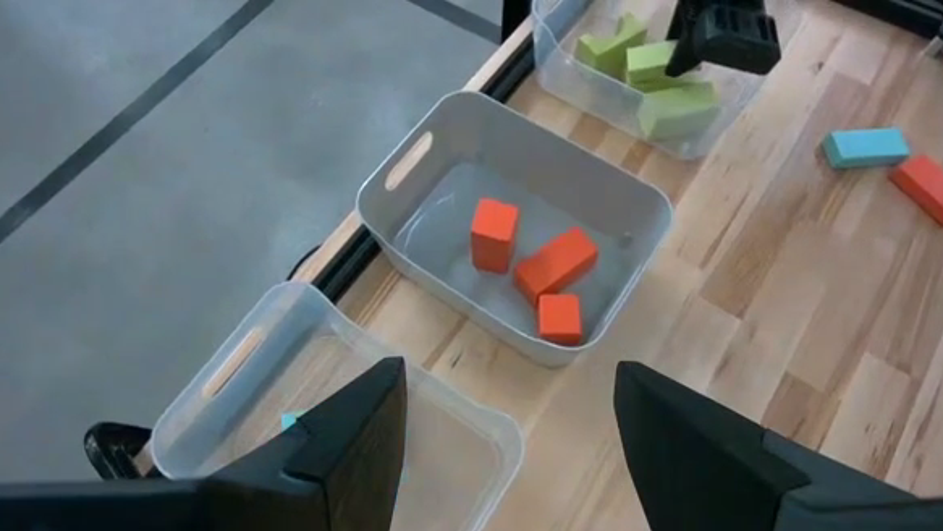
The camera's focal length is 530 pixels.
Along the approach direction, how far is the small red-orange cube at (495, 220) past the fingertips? The approach-axis offset between the TCP and the small red-orange cube at (495, 220) is 27.6 centimetres.
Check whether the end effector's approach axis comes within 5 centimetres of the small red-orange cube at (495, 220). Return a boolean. true
